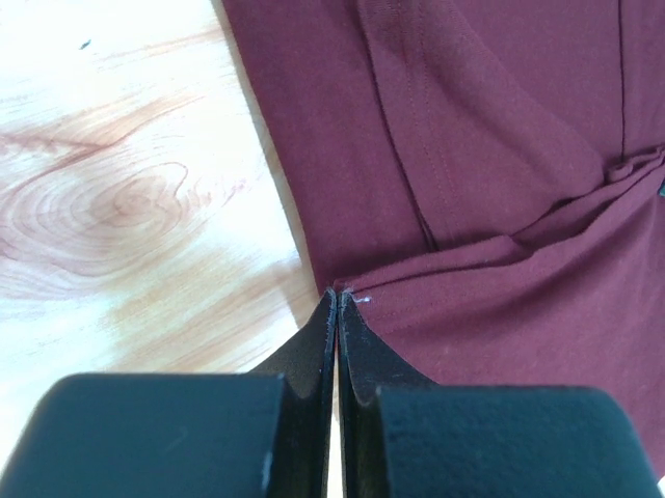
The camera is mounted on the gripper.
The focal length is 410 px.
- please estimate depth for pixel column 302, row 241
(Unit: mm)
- The depth is 164mm.
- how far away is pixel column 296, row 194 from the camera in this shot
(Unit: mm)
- Looks like 154mm.
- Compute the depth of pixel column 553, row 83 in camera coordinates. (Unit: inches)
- Maybe 8.1in.
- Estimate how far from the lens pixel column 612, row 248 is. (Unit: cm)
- Around 22.3cm.
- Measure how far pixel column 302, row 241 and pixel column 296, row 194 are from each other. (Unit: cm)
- They're about 2.0cm apart.
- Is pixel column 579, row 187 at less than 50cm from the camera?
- Yes
